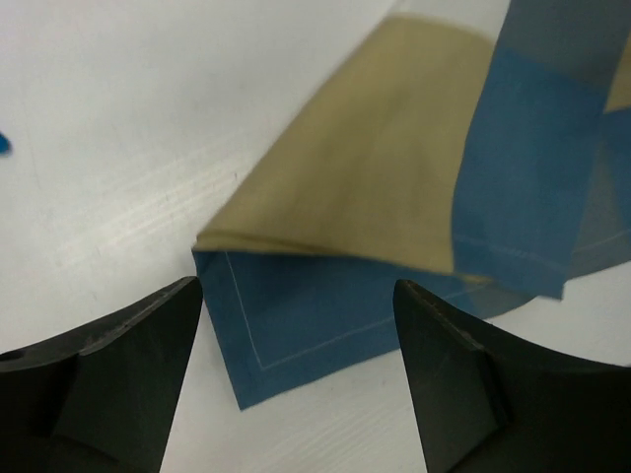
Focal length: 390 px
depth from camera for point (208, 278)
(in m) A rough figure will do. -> Roughly 0.22m
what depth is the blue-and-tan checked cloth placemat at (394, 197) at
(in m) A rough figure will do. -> Roughly 0.23m
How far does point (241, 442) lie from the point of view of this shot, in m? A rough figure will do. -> Roughly 0.23m
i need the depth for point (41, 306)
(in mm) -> Roughly 201mm
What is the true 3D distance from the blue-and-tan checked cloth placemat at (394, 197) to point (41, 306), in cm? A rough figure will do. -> Roughly 20cm
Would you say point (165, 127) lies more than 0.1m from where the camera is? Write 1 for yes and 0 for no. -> 1
